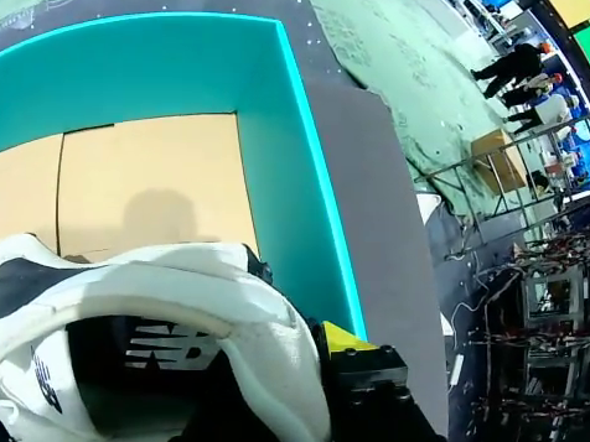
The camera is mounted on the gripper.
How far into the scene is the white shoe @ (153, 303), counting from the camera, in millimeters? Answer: about 65 millimeters
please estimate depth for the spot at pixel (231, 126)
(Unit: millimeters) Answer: about 282 millimeters
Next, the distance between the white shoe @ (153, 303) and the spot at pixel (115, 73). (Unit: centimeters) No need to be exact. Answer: about 22 centimeters
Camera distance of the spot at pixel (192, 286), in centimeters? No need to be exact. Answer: about 7 centimeters
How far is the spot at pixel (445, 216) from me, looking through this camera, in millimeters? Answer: about 1674 millimeters
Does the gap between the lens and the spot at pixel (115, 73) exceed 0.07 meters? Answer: yep
